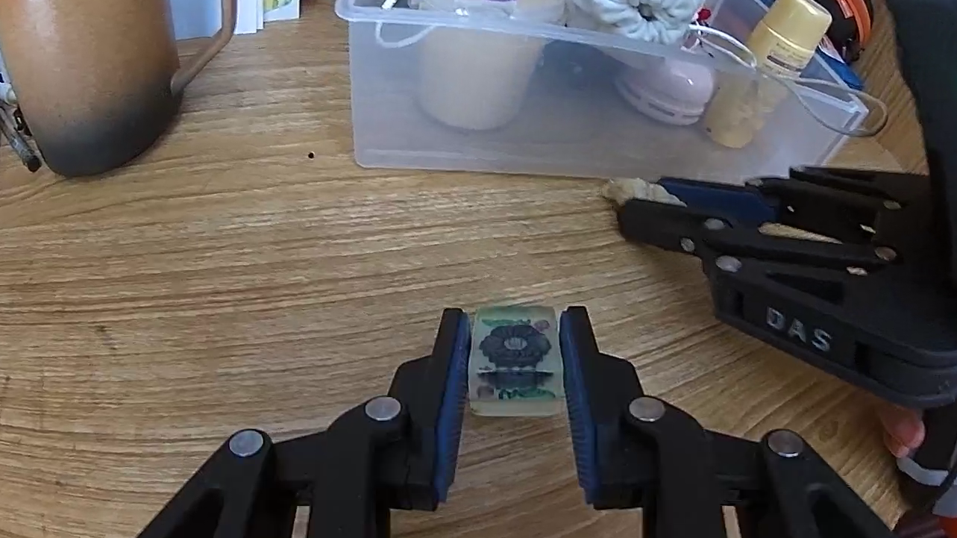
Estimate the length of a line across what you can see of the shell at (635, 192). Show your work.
Physical span ≈ 3.0 cm
Edge pixels: (602, 192), (667, 192)
Span in pixels = 667 - 602 = 65 px
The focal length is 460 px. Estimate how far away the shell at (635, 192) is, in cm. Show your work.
Depth = focal length * physical span / span in pixels = 460 * 3.0 / 65 = 21.2 cm
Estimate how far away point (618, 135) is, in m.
0.190
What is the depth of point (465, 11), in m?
0.162
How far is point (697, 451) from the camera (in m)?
0.065
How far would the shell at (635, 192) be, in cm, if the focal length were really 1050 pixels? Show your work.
Depth = focal length * physical span / span in pixels = 1050 * 3.0 / 65 = 48.5 cm
